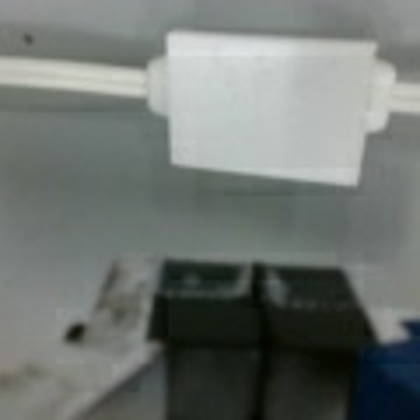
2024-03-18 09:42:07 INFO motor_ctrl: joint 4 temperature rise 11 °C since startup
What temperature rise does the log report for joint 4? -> 11 °C
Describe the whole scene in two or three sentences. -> A blurry view shows a white, roughly rectangular box in line with a pale cable or strip against a grey surface. Below it are two dark, boxy shapes side by side, with a whitish, stained surface to their left and something blue at the lower right.
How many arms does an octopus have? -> An octopus has eight arms.
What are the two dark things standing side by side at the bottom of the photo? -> Dark, boxy shapes, possibly containers
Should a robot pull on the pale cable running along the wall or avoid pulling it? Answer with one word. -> Avoid
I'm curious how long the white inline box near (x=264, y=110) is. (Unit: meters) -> 0.058 m
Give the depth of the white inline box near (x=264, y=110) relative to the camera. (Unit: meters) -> 0.115 m
